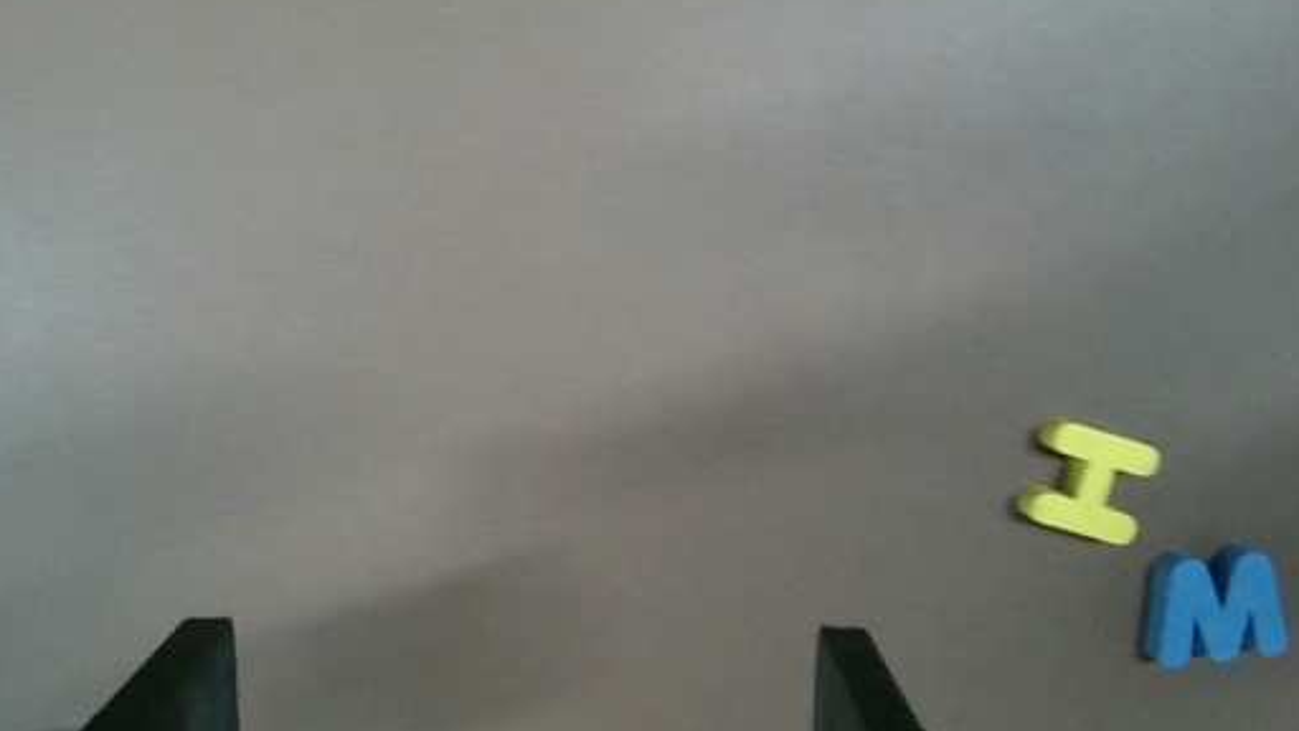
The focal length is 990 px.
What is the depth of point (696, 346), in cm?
26.9
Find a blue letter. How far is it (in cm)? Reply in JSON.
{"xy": [1216, 610], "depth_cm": 28.1}
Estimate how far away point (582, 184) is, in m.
0.263
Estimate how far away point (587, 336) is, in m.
0.266
